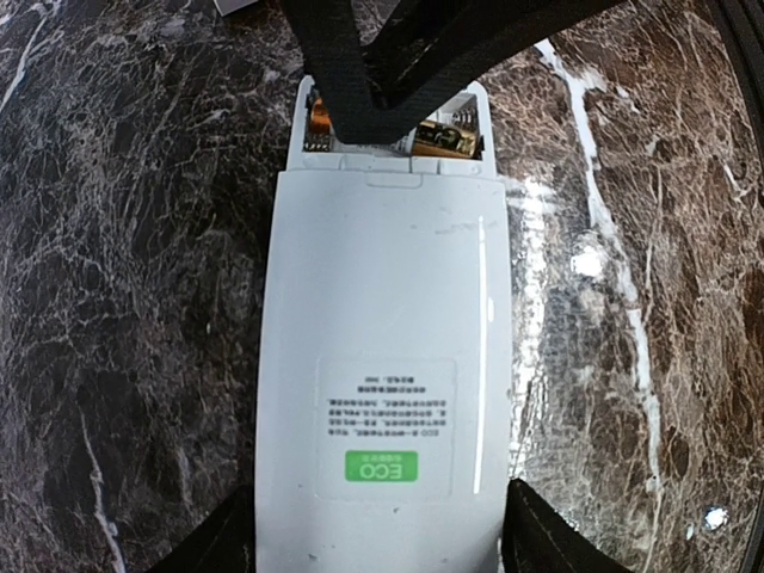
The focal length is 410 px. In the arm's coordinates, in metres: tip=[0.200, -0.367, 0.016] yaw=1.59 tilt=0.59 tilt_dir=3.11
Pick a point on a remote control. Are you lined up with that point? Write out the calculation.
Remote control: at (382, 336)
Where the gripper would land: (381, 505)
Gap right in the image ≈ 0.000 m
Gap up in the image ≈ 0.042 m
Image right, in the arm's axes = (cos(yaw), sin(yaw)) = (cos(1.59), sin(1.59)) = (-0.019, 1.000)
Image up, in the arm's axes = (-sin(yaw), cos(yaw)) = (-1.000, -0.019)
Move = gap right × image right + gap up × image up = 0.000 × (-0.019, 1.000) + 0.042 × (-1.000, -0.019) = (-0.042, -0.001) m
Target = tip + move = (0.200, -0.367) + (-0.042, -0.001) = (0.158, -0.368) m
Distance to move = √((-0.042)² + (-0.001)²) = 0.042 m
Lined up (within 0.02 m)? 0.042 ≥ 0.02, so no
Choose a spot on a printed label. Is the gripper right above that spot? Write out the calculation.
Printed label: at (384, 423)
Where the gripper would land: (381, 505)
Gap right in the image ≈ 0.000 m
Gap up in the image ≈ 0.024 m
Image right, in the arm's axes = (cos(yaw), sin(yaw)) = (cos(1.59), sin(1.59)) = (-0.019, 1.000)
Image up, in the arm's axes = (-sin(yaw), cos(yaw)) = (-1.000, -0.019)
Move = gap right × image right + gap up × image up = 0.000 × (-0.019, 1.000) + 0.024 × (-1.000, -0.019) = (-0.024, 0.000) m
Target = tip + move = (0.200, -0.367) + (-0.024, 0.000) = (0.176, -0.367) m
Distance to move = √((-0.024)² + 0.000²) = 0.024 m
Lined up (within 0.02 m)? 0.024 ≥ 0.02, so no
